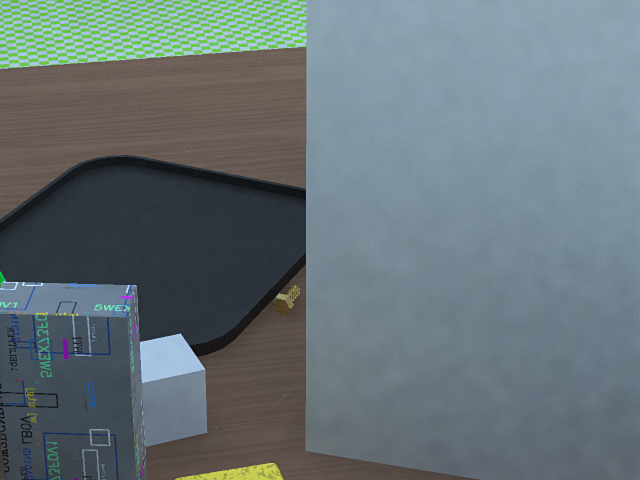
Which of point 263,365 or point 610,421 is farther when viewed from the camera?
point 263,365

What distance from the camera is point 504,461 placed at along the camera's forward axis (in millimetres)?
1129

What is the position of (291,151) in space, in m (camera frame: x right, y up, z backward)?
(-0.029, 0.089, -1.634)

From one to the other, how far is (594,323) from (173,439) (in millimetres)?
322

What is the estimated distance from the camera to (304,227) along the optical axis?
1479mm

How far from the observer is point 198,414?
3.874 feet

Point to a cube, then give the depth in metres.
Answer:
[172, 390], 1.162 metres

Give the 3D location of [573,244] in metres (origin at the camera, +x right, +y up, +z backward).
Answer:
(0.162, -0.003, -1.041)

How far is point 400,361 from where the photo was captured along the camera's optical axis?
1115mm

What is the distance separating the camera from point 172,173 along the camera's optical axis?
1579mm

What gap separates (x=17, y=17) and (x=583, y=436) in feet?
10.04

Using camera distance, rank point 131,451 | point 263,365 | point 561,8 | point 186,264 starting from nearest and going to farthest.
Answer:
point 561,8
point 131,451
point 263,365
point 186,264

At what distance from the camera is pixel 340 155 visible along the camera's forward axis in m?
1.06

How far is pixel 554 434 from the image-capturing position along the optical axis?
3.636 ft

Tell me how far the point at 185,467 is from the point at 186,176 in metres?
0.48

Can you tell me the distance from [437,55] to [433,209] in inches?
4.17

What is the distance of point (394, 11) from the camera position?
100.3 centimetres
